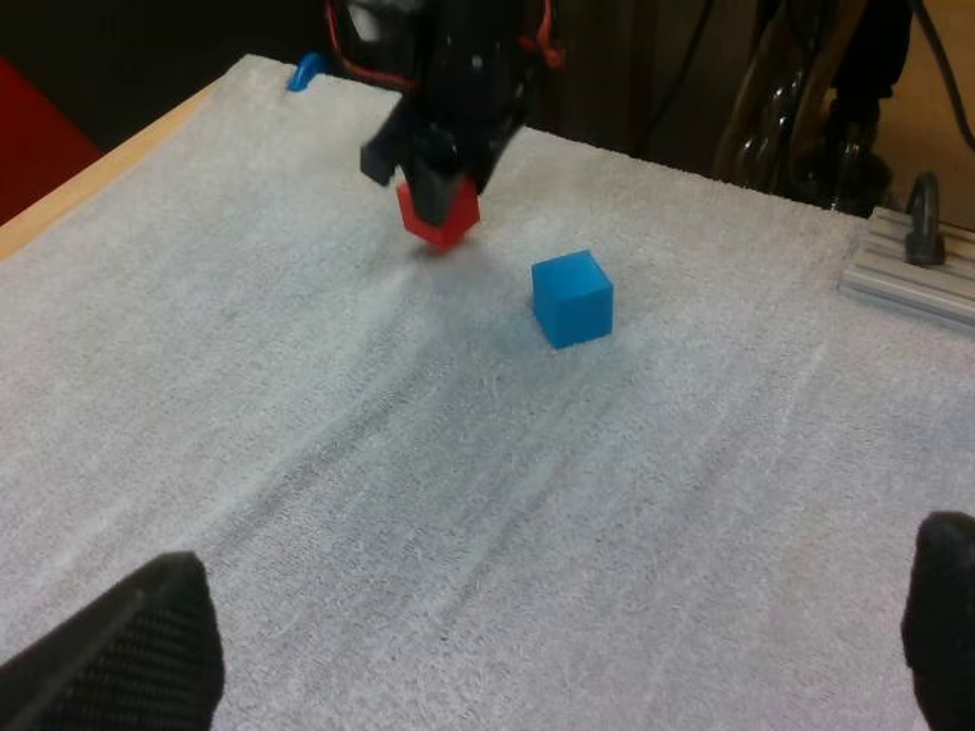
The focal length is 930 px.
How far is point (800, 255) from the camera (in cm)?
64.0
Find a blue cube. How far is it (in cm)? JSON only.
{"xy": [575, 299], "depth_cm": 56.5}
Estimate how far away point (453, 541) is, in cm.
49.4
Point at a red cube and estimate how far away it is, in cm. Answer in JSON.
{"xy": [463, 207], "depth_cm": 63.1}
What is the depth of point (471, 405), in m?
0.56
